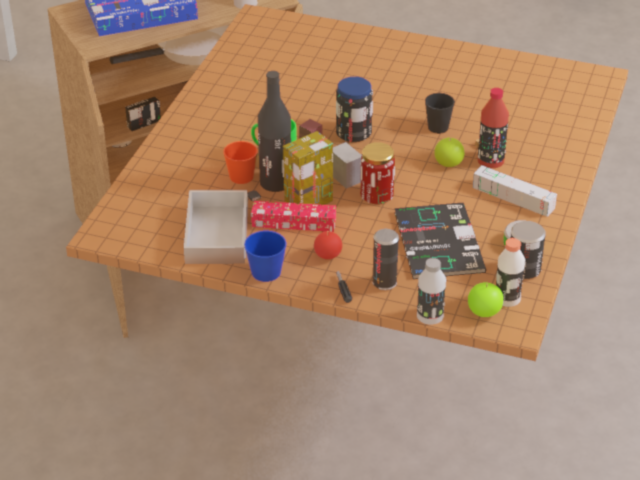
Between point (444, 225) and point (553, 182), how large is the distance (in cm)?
32.0

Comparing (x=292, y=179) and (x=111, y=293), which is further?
(x=111, y=293)

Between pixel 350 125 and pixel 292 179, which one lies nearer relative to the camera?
pixel 292 179

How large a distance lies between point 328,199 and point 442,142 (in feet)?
1.031

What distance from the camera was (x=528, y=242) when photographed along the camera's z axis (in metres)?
3.134

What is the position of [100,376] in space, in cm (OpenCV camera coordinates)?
(-62.2, 38.7, 419.4)

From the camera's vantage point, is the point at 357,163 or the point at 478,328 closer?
the point at 478,328

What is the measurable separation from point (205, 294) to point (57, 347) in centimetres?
47.5

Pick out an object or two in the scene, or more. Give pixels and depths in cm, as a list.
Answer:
- bottle (273, 135): 334.5 cm
- jar (377, 173): 334.6 cm

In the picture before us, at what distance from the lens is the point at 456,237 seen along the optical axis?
3.297 m

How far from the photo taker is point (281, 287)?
3187 millimetres

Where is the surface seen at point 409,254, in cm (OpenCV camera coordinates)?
(19.7, 3.2, 325.2)

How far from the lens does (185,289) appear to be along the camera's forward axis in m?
4.481

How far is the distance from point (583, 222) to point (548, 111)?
43.04 inches

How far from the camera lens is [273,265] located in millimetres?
3166

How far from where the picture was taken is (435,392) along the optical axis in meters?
4.140

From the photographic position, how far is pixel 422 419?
159.85 inches

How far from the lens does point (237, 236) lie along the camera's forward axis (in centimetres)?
331.7
